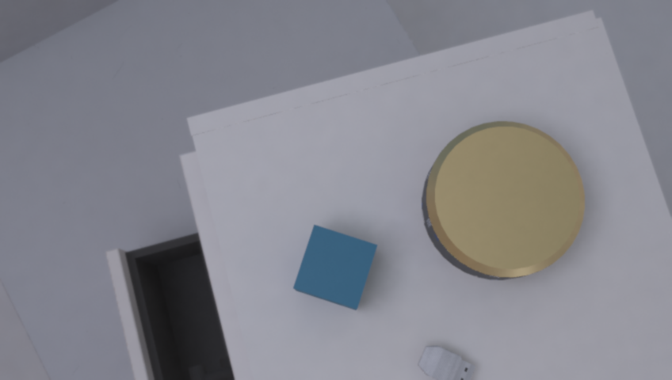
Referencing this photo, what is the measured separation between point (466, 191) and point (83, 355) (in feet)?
1.891

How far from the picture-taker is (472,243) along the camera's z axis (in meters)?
0.419

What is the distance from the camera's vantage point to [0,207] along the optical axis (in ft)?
2.891

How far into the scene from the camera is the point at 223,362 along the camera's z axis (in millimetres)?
643

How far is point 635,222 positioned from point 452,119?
12.0 cm

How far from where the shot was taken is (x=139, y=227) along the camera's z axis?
87.7cm

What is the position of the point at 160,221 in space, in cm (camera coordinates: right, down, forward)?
(-19.4, 3.5, 87.8)

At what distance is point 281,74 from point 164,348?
33.1 cm

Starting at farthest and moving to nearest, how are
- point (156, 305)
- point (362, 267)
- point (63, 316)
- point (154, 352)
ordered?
1. point (63, 316)
2. point (156, 305)
3. point (154, 352)
4. point (362, 267)

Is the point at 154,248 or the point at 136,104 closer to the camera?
the point at 154,248

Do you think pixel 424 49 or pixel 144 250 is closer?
pixel 144 250

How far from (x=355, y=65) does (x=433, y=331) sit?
0.513 meters

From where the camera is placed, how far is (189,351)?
2.758ft

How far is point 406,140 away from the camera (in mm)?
464

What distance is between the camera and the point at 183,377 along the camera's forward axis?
0.834 metres

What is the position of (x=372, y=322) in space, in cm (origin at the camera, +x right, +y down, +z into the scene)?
(2.1, 7.4, 44.7)

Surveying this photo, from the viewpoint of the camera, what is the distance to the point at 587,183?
1.508ft
